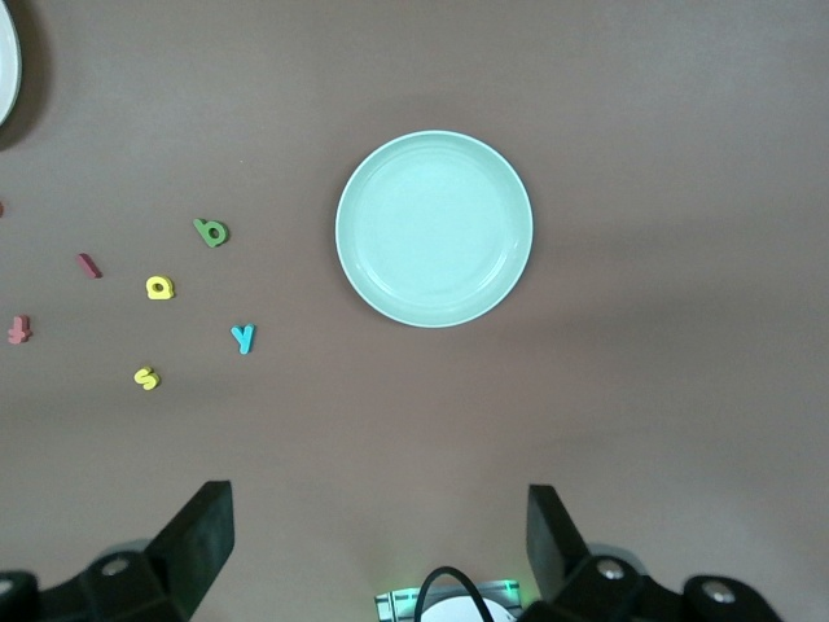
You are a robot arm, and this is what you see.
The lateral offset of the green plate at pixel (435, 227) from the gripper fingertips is 3.3 cm to the right.
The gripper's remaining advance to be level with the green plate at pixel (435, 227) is 37.5 cm.
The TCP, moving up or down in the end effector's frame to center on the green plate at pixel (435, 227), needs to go 10.6 cm up.
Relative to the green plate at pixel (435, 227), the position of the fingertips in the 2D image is lower.
